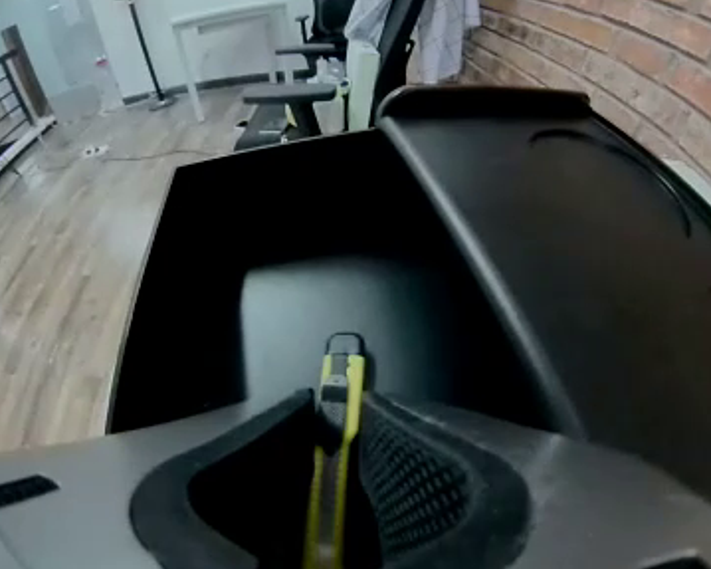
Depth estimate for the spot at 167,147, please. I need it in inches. Depth: 65 in.
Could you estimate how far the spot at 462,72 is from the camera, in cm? Around 88 cm.
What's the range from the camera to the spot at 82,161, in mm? 1595 mm or so.
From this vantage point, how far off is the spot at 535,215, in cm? Maybe 9 cm.
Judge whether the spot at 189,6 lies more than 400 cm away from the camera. no
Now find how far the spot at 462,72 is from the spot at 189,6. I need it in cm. Around 237 cm, point to point.
